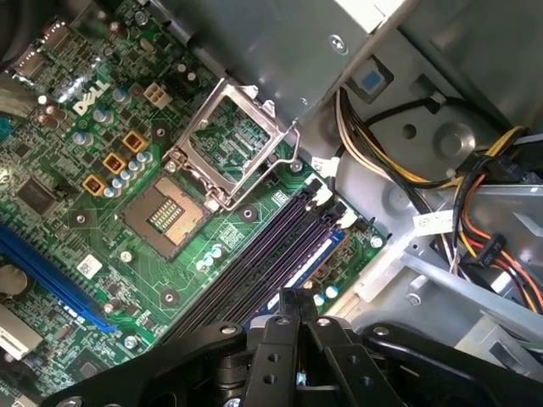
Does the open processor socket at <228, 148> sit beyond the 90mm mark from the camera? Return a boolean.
True

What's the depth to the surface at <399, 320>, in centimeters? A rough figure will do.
I'd estimate 24cm.

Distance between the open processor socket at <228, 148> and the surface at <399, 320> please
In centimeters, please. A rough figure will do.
About 17cm, straight-line.

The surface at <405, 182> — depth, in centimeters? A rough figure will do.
Roughly 21cm from the viewpoint.

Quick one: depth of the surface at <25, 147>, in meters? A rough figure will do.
Maybe 0.21m.

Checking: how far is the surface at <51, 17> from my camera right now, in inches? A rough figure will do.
The surface at <51, 17> sits about 6in away.

